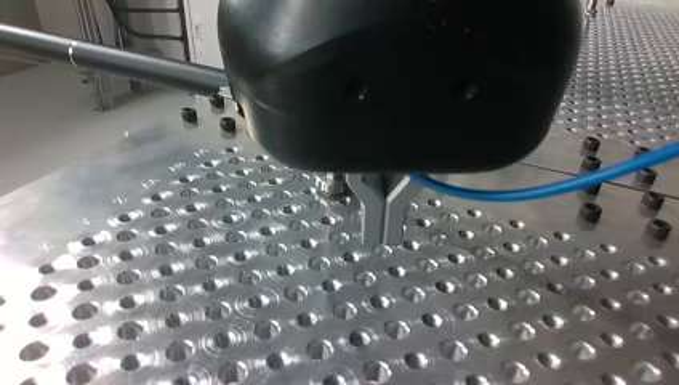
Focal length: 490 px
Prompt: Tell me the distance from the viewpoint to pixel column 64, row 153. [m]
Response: Around 1.705 m

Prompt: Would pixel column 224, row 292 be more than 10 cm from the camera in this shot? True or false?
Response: True

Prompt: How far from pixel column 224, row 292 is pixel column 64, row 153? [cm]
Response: Around 179.7 cm

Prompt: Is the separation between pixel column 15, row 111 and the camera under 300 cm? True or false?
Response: True

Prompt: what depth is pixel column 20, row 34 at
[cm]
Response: Around 55.4 cm

